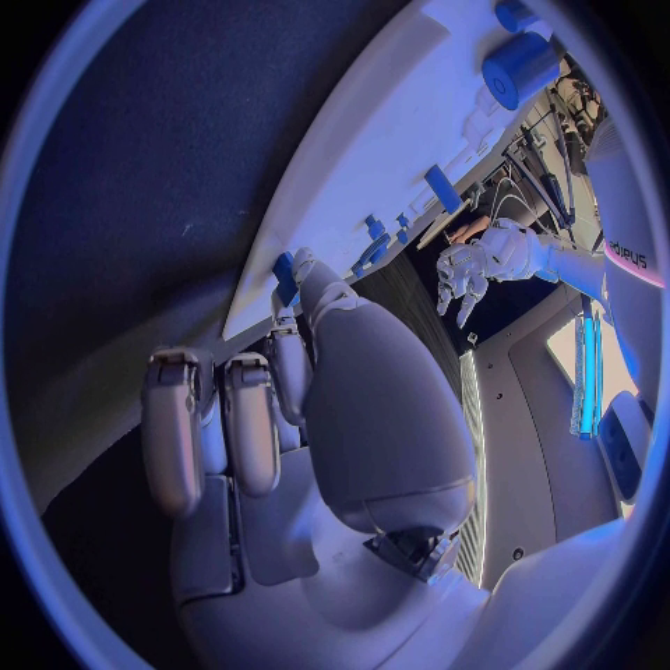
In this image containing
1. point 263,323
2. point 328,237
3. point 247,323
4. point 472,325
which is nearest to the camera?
point 328,237

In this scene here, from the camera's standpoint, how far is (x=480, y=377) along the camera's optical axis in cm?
211.5

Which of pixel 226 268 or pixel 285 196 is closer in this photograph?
pixel 285 196

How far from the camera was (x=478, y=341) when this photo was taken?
103.38 inches

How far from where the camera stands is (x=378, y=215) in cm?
15.2

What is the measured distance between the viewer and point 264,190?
0.250ft

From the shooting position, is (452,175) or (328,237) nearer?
(328,237)

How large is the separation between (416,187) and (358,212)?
8.0cm

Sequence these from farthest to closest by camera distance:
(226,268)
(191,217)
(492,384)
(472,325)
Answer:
(472,325)
(492,384)
(226,268)
(191,217)

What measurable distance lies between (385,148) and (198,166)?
80 millimetres

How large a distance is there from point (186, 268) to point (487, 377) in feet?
9.749

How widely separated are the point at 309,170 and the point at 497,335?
3666mm

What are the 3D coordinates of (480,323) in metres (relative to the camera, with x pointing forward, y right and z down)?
(2.562, 2.535, -0.162)

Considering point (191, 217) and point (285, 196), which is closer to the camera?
point (191, 217)

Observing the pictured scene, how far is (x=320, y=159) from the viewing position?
6.5 cm

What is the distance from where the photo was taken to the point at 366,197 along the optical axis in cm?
10.6

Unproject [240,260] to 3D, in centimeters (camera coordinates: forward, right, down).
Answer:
(10.4, -5.4, -3.7)

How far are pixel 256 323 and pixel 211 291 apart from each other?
102 mm

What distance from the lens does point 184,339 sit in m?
0.117

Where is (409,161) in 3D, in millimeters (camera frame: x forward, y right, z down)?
(94, 51, -88)

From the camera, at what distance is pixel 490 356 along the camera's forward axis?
222.5 centimetres

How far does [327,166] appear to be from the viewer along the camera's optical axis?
66mm

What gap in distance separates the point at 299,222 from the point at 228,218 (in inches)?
1.36
